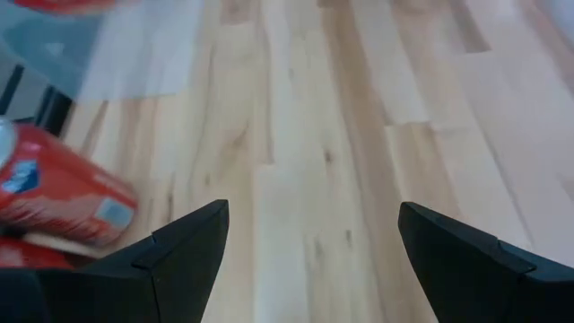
Should the end effector go left or right so it's aligned with the red can seen at (65,200)? left
How far is the red can seen at (65,200) in front of your fingers, counting only the gripper's forward direction? 0.081 meters
